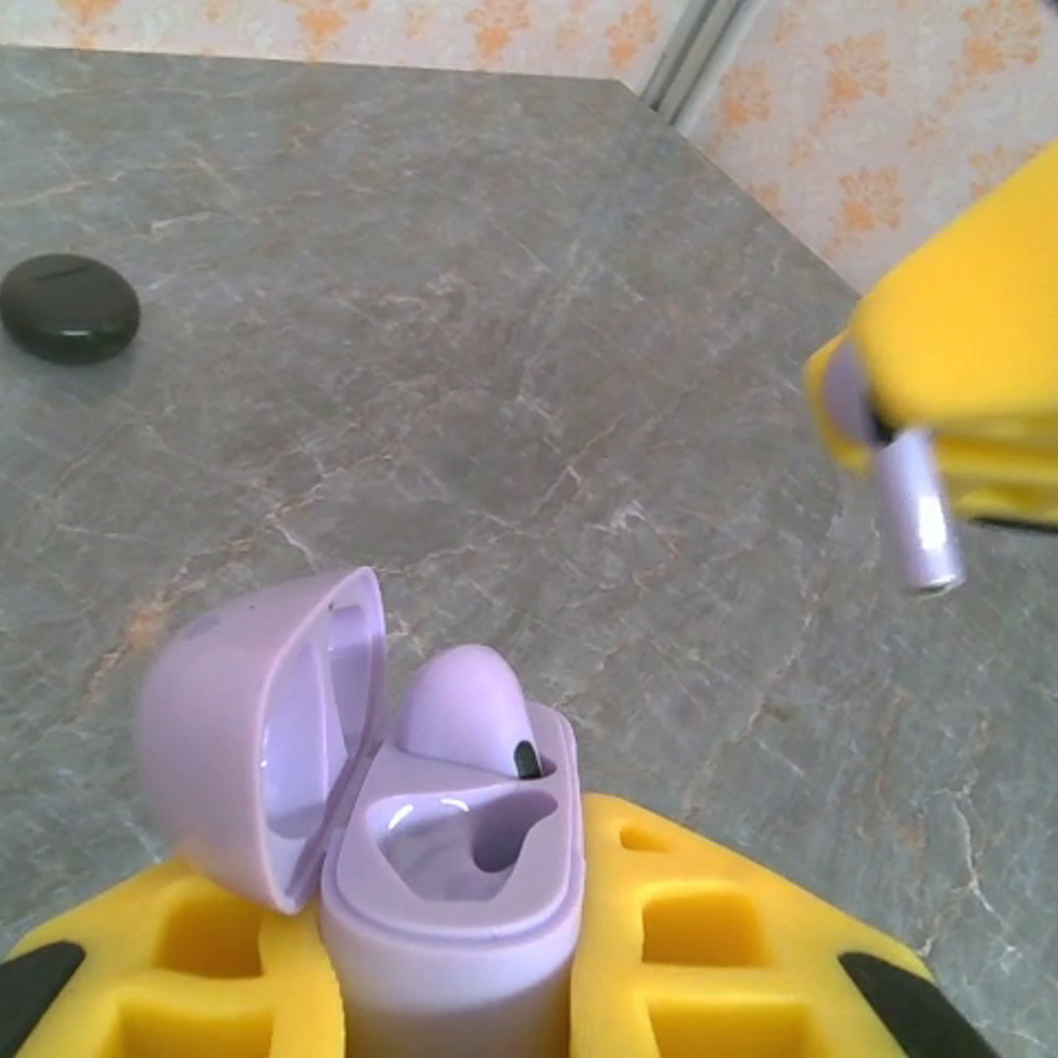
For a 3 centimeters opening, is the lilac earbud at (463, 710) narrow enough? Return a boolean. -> true
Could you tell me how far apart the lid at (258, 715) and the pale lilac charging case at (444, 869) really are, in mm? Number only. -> 23
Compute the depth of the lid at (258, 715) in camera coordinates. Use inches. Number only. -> 2.4
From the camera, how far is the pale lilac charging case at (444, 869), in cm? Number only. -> 7.1
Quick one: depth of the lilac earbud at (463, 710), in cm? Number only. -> 8.2
